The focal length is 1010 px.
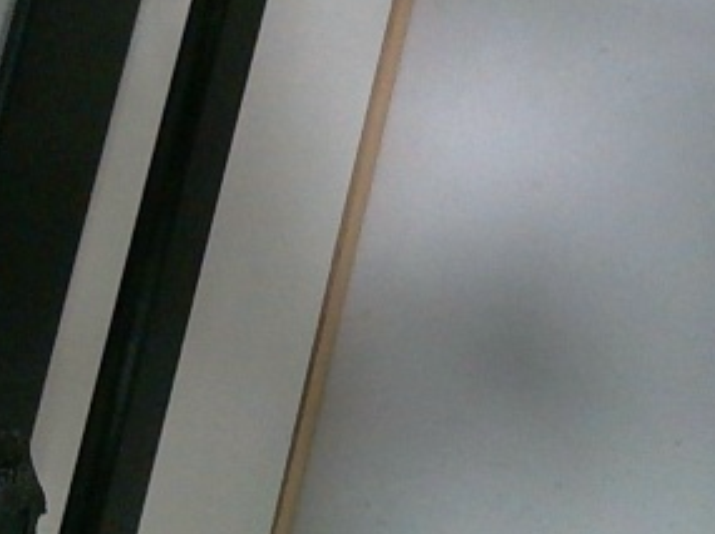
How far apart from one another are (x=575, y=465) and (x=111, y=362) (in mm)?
170

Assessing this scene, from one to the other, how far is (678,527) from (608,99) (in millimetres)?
125

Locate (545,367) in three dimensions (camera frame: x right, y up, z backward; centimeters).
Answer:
(5.5, -2.9, -29.6)

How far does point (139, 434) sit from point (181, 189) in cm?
4.1

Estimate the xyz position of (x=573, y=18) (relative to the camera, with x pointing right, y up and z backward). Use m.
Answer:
(0.066, 0.077, -0.309)

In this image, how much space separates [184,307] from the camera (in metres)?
0.170

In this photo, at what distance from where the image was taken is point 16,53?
0.161 meters

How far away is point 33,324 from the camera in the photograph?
0.171 meters

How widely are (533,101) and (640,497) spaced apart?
0.121 m

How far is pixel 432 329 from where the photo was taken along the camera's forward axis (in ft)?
1.013

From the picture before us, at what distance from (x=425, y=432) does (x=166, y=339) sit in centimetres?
15.3

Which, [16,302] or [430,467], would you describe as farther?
[430,467]

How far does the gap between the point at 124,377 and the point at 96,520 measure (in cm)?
2.3

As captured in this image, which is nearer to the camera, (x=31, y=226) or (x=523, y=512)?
(x=31, y=226)

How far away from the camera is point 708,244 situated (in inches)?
11.28

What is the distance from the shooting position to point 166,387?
169 mm

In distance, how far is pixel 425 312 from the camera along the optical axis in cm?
31.0

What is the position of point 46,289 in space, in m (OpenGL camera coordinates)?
(-0.054, -0.004, -0.173)

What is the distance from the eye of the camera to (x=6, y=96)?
0.523ft

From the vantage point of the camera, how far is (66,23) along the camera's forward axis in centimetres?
16.9
